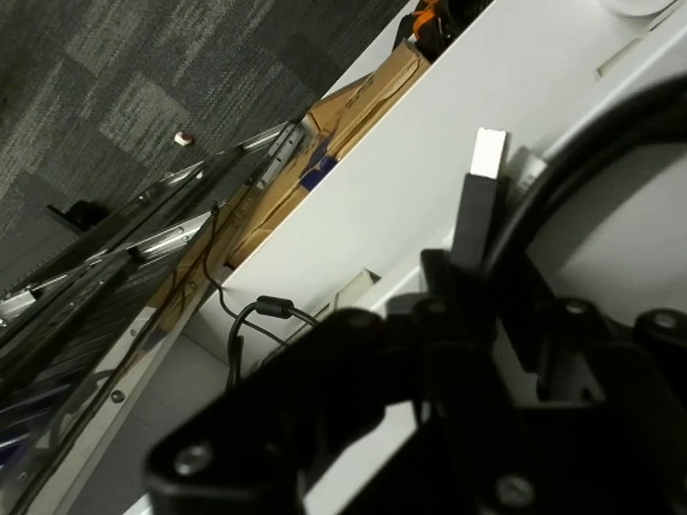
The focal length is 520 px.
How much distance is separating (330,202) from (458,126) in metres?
0.133

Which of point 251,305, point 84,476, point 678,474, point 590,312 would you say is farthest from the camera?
point 251,305

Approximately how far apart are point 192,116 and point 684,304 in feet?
4.719

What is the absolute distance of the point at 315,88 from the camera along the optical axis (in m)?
1.363

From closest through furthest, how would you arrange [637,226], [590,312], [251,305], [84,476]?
1. [590,312]
2. [637,226]
3. [84,476]
4. [251,305]

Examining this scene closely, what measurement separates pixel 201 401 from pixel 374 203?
9.82 inches

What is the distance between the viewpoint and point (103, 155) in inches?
60.51

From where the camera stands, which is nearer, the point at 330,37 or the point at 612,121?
the point at 612,121

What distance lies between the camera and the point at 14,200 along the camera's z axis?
1.621 metres

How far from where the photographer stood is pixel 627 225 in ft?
0.527

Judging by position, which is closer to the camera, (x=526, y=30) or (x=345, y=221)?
(x=526, y=30)

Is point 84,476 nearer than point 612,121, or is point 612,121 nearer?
point 612,121

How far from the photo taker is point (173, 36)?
1.373 meters

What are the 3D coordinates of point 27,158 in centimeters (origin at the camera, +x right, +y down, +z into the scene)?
(-89.0, -28.1, 156.3)

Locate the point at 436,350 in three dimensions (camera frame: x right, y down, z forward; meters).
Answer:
(0.018, 0.018, 0.101)

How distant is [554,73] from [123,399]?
0.429 m

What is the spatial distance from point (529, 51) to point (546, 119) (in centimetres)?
5.8

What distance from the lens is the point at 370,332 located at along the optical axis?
116 millimetres

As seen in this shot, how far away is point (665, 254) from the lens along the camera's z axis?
0.163 m

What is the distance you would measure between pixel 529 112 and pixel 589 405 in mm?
390

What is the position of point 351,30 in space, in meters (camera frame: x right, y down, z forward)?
(0.022, -0.560, 1.299)

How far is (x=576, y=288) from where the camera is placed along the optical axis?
17.0 cm

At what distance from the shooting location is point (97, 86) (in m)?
1.454
